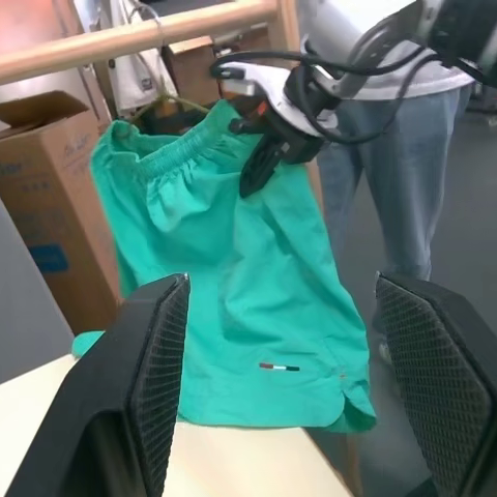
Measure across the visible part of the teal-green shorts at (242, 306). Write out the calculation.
True size ≈ 29.6 cm
Edge pixels: (177, 136), (288, 427)
Apparent size = √((288 - 177)² + (427 - 136)²) = 311 px
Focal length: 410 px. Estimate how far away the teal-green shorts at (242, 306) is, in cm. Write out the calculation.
Distance from the camera = focal length · true size / apparent size = 410 · 29.6 / 311 = 39.0 cm
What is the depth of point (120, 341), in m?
0.072
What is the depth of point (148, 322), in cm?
7.6
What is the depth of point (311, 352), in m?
0.402
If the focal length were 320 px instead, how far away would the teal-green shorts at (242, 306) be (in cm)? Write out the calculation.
Distance from the camera = focal length · true size / apparent size = 320 · 29.6 / 311 = 30.5 cm
